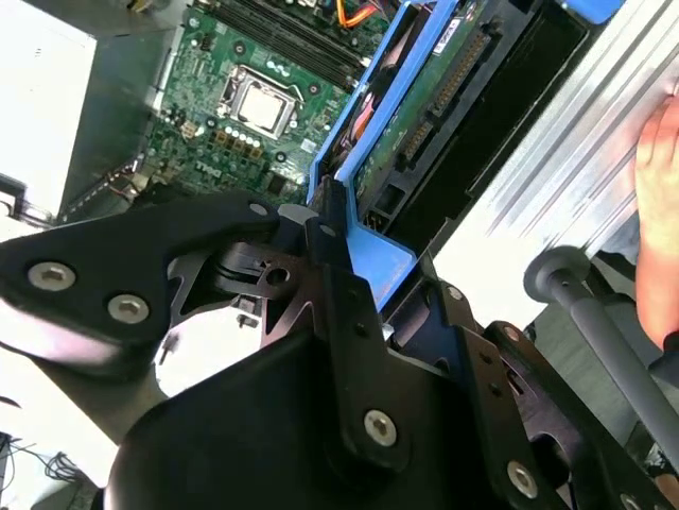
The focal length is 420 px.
The spot at pixel [377, 486] or the spot at pixel [387, 132]: which one is nearer the camera? -> the spot at pixel [377, 486]
The spot at pixel [515, 220] or the spot at pixel [361, 487]: which one is nearer the camera? -> the spot at pixel [361, 487]
The spot at pixel [466, 225] or the spot at pixel [139, 177]: which one is nearer the camera? -> the spot at pixel [139, 177]
Quick one: depth of the spot at pixel [344, 259]? -> roughly 10.7 cm
What's the as-the-crow-flies distance from the spot at pixel [387, 132] to the spot at pixel [515, 220]? -> roughly 39.4 cm
Kindly provide the distance between the spot at pixel [377, 486] and the spot at pixel [139, 177]. -> roughly 42.3 cm
